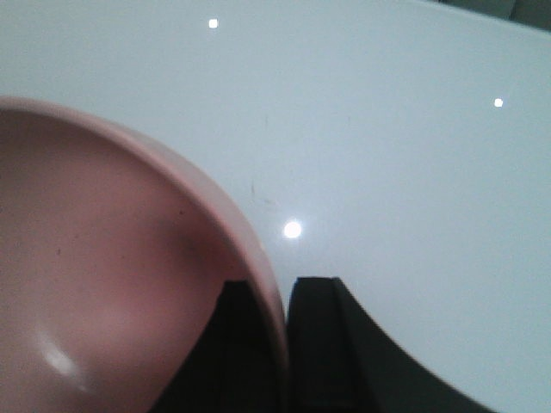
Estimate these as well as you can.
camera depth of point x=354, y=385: 7.7 centimeters
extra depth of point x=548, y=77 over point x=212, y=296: 30.4 centimeters
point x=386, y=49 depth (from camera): 49.0 centimeters
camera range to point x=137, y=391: 15.0 centimeters
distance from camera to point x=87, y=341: 15.4 centimeters
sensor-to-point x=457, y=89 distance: 45.0 centimeters
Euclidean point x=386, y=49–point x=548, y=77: 17.3 centimeters
